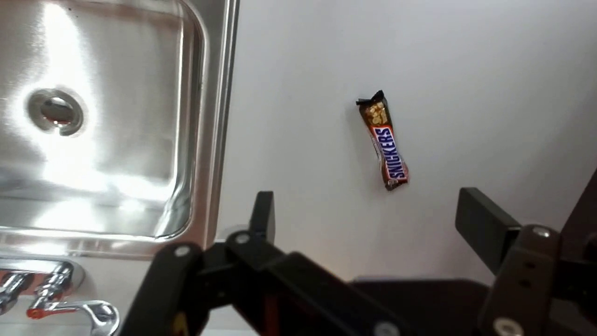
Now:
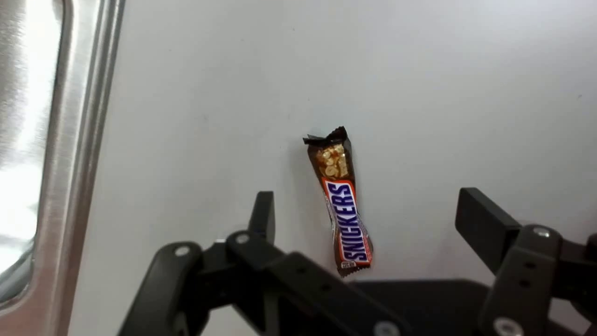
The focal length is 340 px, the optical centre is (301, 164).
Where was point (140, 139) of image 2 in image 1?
[251, 116]
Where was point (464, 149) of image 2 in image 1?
[466, 93]
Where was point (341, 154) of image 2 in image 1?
[382, 108]
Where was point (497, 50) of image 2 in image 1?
[483, 21]
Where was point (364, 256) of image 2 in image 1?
[402, 175]
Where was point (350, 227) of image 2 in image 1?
[392, 156]
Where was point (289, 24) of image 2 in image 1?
[339, 27]
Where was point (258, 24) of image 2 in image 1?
[320, 30]
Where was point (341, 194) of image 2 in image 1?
[384, 134]
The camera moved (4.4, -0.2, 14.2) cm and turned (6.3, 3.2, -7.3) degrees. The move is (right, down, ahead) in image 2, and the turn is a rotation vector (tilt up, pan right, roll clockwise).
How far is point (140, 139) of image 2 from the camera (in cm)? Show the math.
Same point in image 1: (251, 116)
Lens distortion: small
Without the rotation = (251, 116) rotated by (-6.3, -3.2, 7.3) degrees = (236, 146)
Disparity in x = 236 − 140 = 96 px
Pixels from centre = 236 − 301 = -65 px
Depth = (focal length × move right − pixels from centre × move ahead) / disparity = (340 × 4.4 − (-65) × 14.2) / 96 = (1496 − (-923)) / 96 = 2419 / 96 = 25.2 cm
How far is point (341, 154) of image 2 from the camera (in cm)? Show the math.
Same point in image 1: (382, 108)
Lens distortion: small
Without the rotation = (382, 108) rotated by (-6.3, -3.2, 7.3) degrees = (365, 155)
Disparity in x = 365 − 341 = 24 px
Pixels from centre = 365 − 301 = 64 px
Depth = (focal length × move right − pixels from centre × move ahead) / disparity = (340 × 4.4 − 64 × 14.2) / 24 = (1496 − 908.8) / 24 = 587.2 / 24 = 24.5 cm
